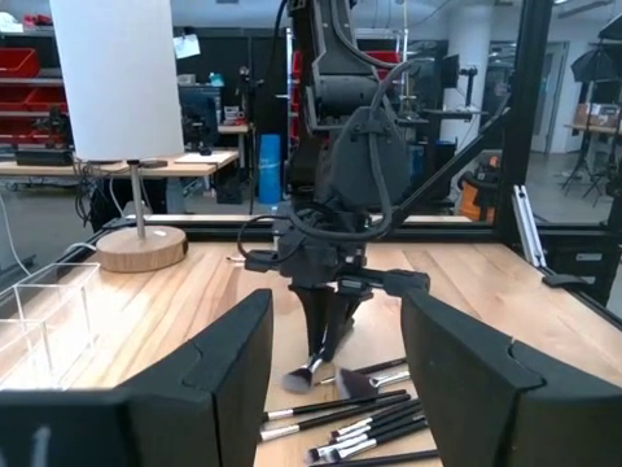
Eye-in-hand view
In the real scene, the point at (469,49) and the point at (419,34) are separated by 489 mm, point to point.
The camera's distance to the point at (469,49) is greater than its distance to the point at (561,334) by 3444 mm.
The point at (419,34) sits 3935 mm from the camera.
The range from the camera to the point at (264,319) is 89 mm.
